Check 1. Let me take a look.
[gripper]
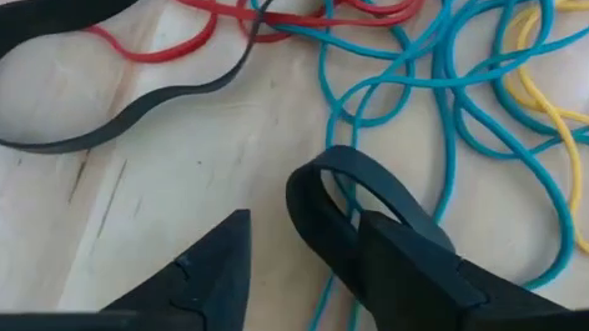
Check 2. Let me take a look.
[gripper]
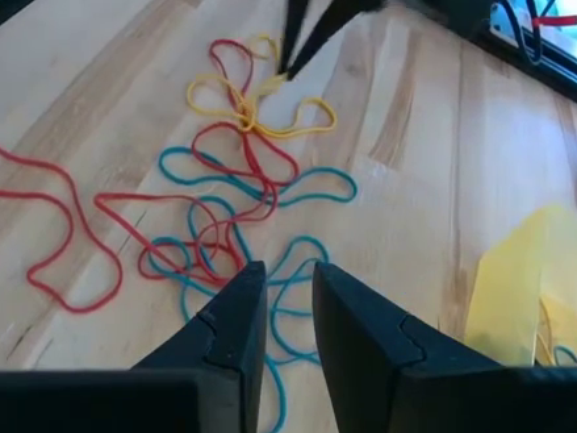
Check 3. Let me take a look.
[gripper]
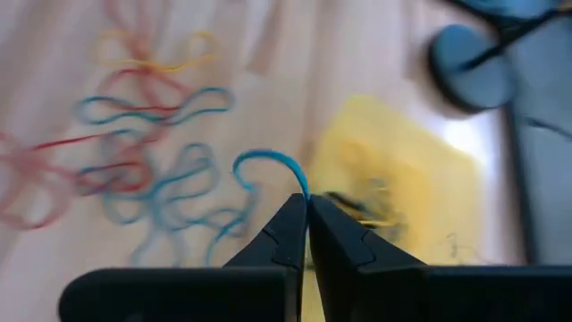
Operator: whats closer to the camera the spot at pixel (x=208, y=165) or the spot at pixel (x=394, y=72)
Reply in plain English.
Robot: Looking at the spot at pixel (x=208, y=165) and the spot at pixel (x=394, y=72), the camera sits closer to the spot at pixel (x=208, y=165).
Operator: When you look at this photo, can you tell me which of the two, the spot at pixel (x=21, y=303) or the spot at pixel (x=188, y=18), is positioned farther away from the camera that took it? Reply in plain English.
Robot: Depth comparison of the spot at pixel (x=21, y=303) and the spot at pixel (x=188, y=18): the farther is the spot at pixel (x=188, y=18).
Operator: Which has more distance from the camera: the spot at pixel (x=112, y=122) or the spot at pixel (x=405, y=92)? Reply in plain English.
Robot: Of the spot at pixel (x=405, y=92) and the spot at pixel (x=112, y=122), the one with the larger depth is the spot at pixel (x=405, y=92).
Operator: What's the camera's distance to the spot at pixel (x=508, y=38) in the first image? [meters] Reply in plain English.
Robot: The spot at pixel (x=508, y=38) in the first image has a depth from the camera of 0.130 metres.
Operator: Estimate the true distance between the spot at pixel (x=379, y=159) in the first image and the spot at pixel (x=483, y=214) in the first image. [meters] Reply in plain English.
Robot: The spot at pixel (x=483, y=214) in the first image lies at a distance from the spot at pixel (x=379, y=159) in the first image of about 0.034 metres.
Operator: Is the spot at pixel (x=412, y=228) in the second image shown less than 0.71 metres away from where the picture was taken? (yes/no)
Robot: Yes
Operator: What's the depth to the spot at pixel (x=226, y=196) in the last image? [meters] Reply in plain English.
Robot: The estimated depth of the spot at pixel (x=226, y=196) in the last image from the camera is 0.297 metres.
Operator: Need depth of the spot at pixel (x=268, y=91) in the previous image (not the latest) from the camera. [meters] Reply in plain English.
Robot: The depth of the spot at pixel (x=268, y=91) in the previous image (not the latest) is 0.355 metres.
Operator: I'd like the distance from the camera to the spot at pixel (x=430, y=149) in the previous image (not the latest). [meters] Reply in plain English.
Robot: The range from the camera to the spot at pixel (x=430, y=149) in the previous image (not the latest) is 0.402 metres.
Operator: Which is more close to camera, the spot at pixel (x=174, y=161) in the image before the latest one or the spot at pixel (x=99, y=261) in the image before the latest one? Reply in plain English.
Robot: From the camera's viewpoint, the closer of the spot at pixel (x=174, y=161) in the image before the latest one and the spot at pixel (x=99, y=261) in the image before the latest one is the spot at pixel (x=99, y=261) in the image before the latest one.
